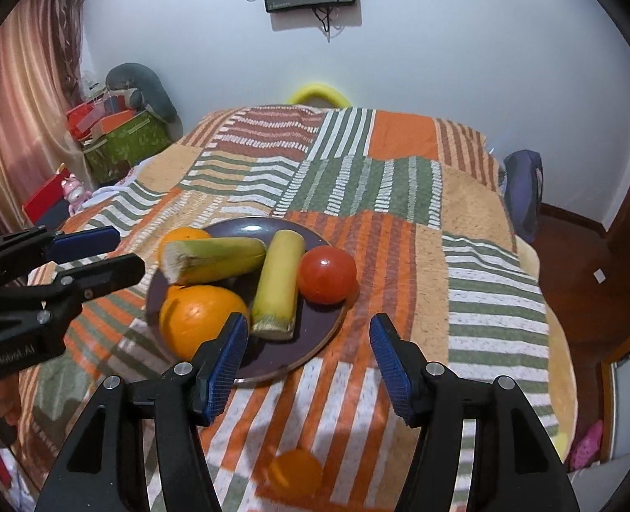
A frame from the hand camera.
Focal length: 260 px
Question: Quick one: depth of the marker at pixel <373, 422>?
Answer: no marker visible

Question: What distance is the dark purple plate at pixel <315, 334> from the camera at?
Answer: about 0.194 meters

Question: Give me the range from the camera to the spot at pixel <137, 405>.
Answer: about 0.056 meters

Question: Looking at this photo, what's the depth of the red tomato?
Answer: about 0.196 meters

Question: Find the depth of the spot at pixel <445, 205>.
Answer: about 0.299 meters

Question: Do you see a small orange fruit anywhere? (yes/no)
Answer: yes

